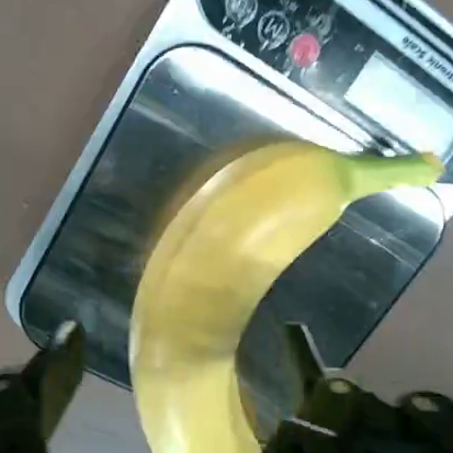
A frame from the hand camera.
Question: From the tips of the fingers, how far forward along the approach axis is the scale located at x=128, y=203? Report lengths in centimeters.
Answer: about 2.5 cm

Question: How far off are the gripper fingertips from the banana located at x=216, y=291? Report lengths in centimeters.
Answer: about 2.2 cm

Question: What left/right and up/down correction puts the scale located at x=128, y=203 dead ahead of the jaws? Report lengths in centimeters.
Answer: left by 2.4 cm / up by 4.6 cm

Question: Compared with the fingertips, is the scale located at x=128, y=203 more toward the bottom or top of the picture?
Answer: top

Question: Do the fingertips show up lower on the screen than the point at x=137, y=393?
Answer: no

